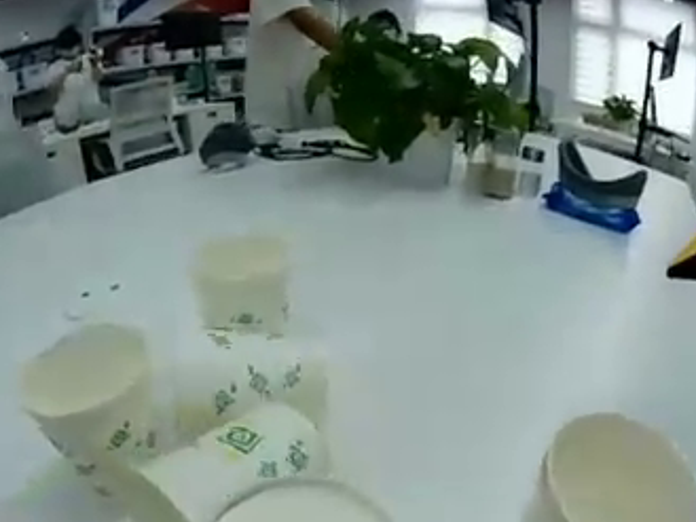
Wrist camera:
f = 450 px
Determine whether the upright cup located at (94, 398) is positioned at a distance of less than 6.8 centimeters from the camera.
no

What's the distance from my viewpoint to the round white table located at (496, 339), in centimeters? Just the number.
36.8

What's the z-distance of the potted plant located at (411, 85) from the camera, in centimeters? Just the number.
66.5

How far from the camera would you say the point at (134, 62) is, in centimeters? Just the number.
469.8

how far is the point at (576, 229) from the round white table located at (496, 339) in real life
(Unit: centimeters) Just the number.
39.8

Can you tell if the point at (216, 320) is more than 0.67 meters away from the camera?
no

